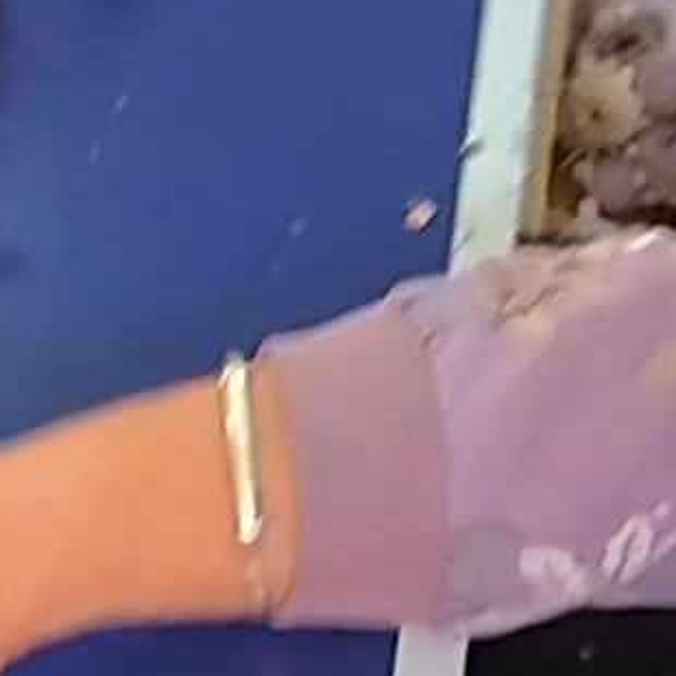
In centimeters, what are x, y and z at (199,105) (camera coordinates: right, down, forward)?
(-4.6, -7.7, 48.0)

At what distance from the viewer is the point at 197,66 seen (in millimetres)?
487

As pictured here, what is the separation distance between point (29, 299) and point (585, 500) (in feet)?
0.626

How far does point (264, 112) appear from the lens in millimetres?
481

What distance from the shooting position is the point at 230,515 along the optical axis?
1.114ft

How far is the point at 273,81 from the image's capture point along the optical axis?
0.486 m

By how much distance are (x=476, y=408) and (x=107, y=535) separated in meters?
0.093

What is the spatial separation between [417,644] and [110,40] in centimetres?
23.3

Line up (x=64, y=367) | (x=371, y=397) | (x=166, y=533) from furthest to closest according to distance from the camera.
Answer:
1. (x=64, y=367)
2. (x=371, y=397)
3. (x=166, y=533)

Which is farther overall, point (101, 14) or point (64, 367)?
point (101, 14)

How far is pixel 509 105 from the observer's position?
46.9cm

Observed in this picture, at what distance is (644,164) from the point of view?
103.5 centimetres

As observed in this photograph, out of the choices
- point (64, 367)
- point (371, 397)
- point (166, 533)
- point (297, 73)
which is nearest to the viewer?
point (166, 533)

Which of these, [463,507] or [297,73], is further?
[297,73]

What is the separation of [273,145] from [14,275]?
94mm

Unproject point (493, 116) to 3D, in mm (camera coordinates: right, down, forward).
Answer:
(51, -72, 467)

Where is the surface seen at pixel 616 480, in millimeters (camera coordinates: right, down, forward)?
(71, 36, 359)

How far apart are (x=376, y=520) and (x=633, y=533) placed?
0.223ft

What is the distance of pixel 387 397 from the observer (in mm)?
377

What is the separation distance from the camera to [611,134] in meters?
1.038

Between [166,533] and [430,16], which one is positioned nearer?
[166,533]

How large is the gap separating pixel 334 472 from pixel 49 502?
84 mm

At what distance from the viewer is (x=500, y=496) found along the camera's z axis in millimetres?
353
